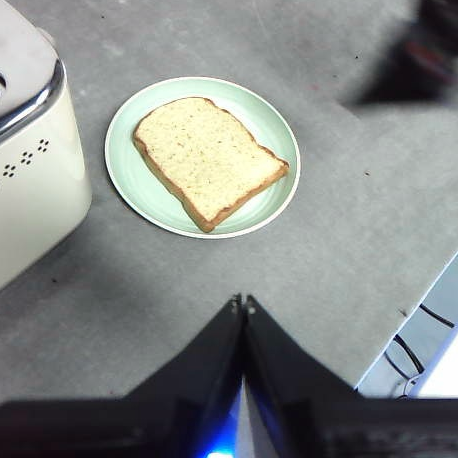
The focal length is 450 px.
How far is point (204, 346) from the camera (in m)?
0.098
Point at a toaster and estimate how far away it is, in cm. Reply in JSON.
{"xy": [2, 185], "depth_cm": 28.8}
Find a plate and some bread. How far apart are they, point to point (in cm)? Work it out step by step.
Plate: at (133, 180), depth ≈ 46.1 cm
Bread: at (196, 147), depth ≈ 48.0 cm
Gap in the image plane ≈ 7.2 cm
Depth gap = 48.0 − 46.1 = 1.9 cm
Distance = √(gap in the image plane² + depth gap²) = √(7.2² + 1.9²) = 7.4 cm
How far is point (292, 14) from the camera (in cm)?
62.3
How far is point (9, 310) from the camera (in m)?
0.387
